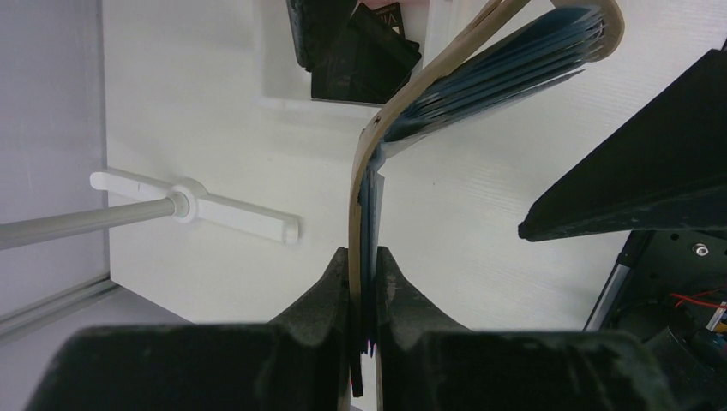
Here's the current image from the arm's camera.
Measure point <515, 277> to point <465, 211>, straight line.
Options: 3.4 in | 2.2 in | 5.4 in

3.4 in

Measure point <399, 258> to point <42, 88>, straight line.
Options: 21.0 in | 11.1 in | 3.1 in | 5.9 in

21.0 in

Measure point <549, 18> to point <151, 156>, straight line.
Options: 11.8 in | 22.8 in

22.8 in

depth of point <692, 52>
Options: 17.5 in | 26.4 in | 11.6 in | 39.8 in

11.6 in

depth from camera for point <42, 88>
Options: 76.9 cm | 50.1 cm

50.1 cm

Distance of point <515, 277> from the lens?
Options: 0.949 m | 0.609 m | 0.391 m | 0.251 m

0.391 m

